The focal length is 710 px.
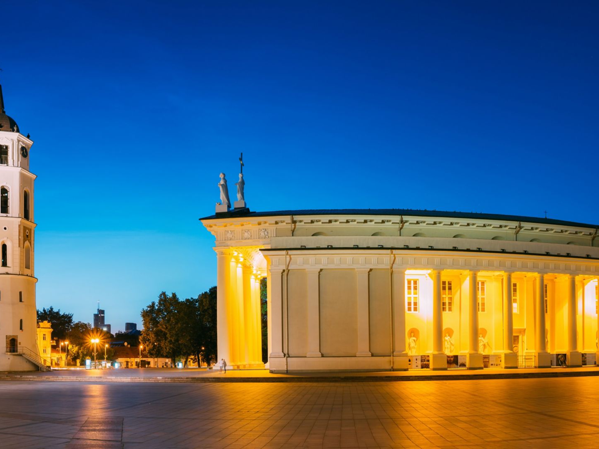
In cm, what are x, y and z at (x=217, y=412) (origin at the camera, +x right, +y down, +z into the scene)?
(-277, 632, 2381)

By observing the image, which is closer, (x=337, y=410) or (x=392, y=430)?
(x=392, y=430)

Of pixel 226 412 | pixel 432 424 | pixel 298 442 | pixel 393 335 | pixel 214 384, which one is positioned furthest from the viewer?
pixel 393 335

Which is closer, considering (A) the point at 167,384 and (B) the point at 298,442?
(B) the point at 298,442

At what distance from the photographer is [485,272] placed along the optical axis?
51717mm

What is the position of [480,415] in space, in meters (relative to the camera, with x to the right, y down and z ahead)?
(5.61, 5.91, 21.99)

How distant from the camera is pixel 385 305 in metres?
48.4

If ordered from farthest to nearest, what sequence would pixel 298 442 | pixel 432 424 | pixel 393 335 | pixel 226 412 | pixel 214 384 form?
pixel 393 335
pixel 214 384
pixel 226 412
pixel 432 424
pixel 298 442

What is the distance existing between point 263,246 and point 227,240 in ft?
9.25

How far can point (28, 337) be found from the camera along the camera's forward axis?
68.8 m

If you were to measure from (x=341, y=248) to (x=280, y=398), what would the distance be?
20.2 m

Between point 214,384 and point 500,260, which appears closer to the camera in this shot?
point 214,384

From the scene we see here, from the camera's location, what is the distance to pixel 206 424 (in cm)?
2046

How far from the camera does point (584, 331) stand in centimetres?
5616

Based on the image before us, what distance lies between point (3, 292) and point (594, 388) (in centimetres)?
5430

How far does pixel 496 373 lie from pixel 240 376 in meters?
15.9

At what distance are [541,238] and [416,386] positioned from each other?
92.8ft

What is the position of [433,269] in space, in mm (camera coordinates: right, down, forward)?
(9365, 3153, 49545)

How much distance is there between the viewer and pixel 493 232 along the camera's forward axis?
56.1 meters

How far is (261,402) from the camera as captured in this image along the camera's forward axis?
27.3 metres

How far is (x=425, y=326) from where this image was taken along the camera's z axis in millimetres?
53202

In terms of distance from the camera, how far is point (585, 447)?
1575 centimetres

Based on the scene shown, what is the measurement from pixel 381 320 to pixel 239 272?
11906 millimetres
